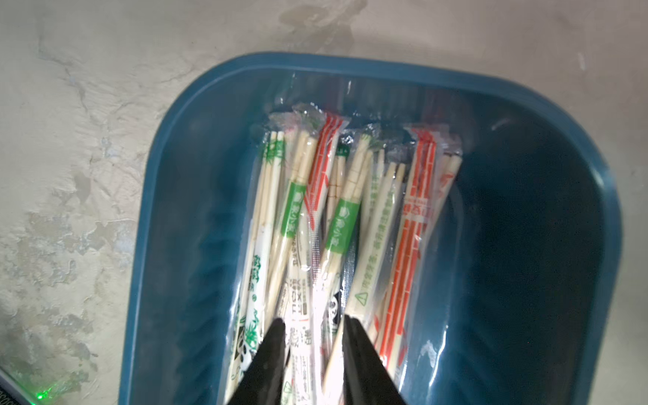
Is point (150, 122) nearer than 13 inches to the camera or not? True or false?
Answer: true
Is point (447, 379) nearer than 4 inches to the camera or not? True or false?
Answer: false
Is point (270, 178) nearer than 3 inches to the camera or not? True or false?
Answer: false
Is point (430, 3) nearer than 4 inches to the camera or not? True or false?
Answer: false
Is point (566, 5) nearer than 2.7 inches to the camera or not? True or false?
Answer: false
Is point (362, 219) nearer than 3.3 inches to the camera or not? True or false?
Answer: false
